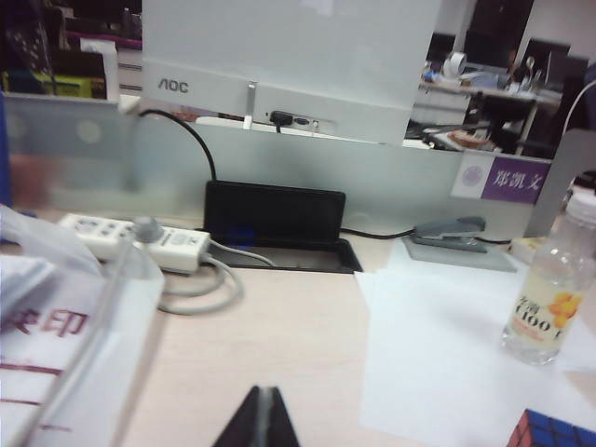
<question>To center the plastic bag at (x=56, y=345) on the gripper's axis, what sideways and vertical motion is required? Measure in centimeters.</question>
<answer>Shift 21.5 centimeters left and 19.7 centimeters down.</answer>
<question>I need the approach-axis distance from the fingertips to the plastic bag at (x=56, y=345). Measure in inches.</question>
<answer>Around 8.3 inches forward.</answer>
